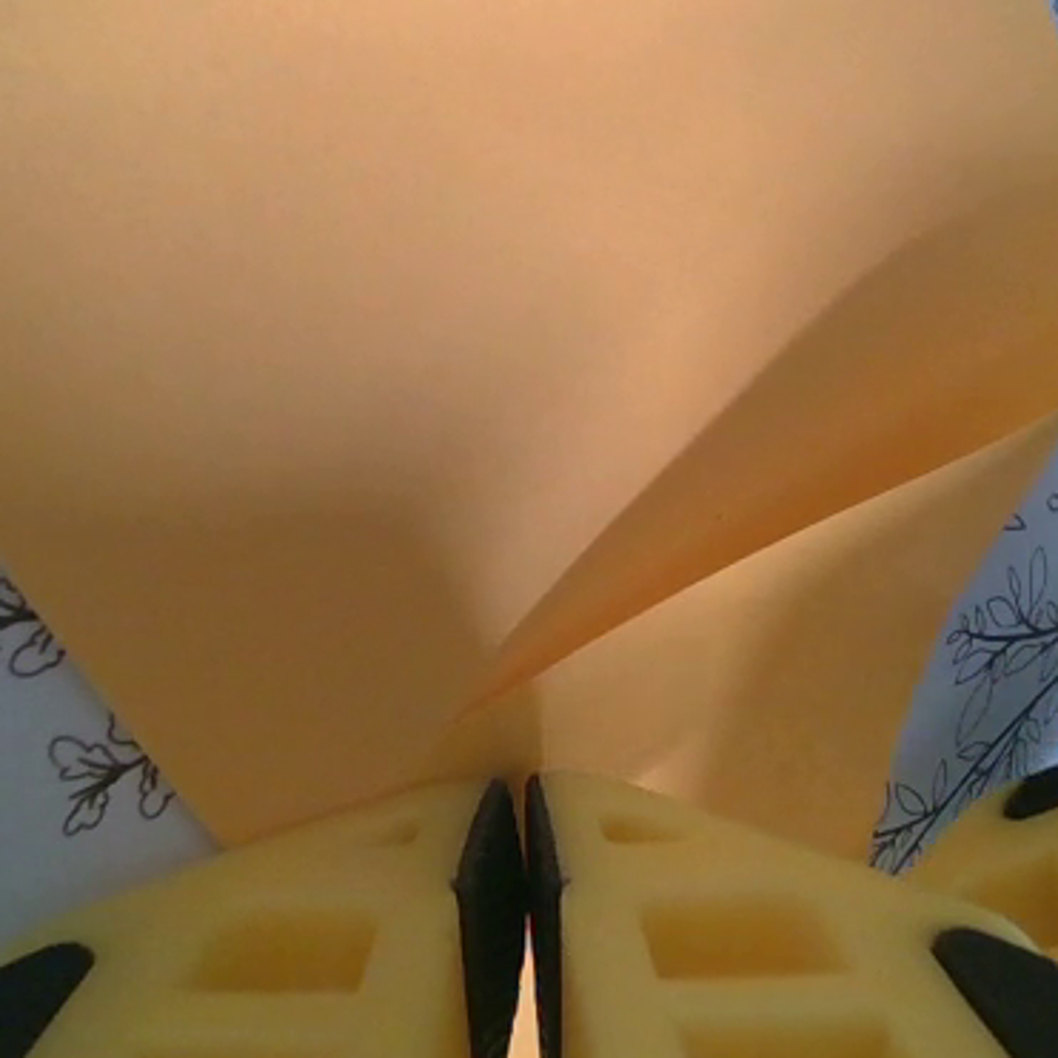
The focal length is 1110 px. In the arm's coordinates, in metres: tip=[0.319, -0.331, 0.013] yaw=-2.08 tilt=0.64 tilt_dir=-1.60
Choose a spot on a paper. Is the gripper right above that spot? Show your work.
Paper: at (400, 203)
Spot straight below the gripper: (510, 818)
Gap right in the image: about -0.009 m
Gap up in the image: about 0.051 m
Image right, in the arm's axes = (cos(yaw), sin(yaw)) = (cos(-2.08), sin(-2.08)) = (-0.487, -0.873)
Image up, in the arm's axes = (-sin(yaw), cos(yaw)) = (0.873, -0.487)
Move = gap right * image right + gap up * image up = -0.009 * (-0.487, -0.873) + 0.051 * (0.873, -0.487) = (0.049, -0.017) m
New position = tip + move = (0.319, -0.331) + (0.049, -0.017) = (0.368, -0.348) m
Distance to move = sqrt(0.049^2 + (-0.017)^2) = 0.052 m
Lined up (within 0.02 m)? 0.052 >= 0.02, so no
